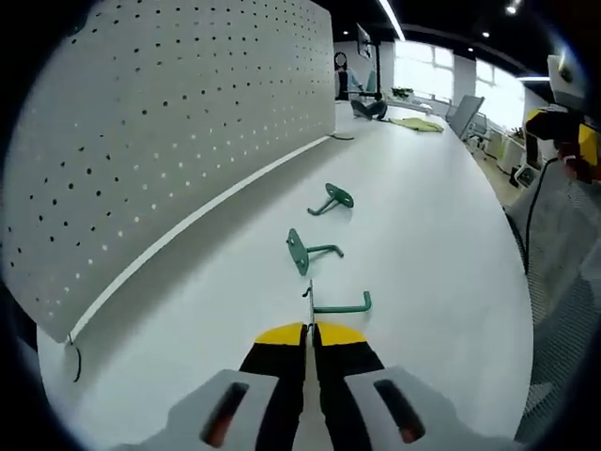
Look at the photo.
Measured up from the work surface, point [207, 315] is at 0 cm.
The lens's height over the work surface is 14 cm.
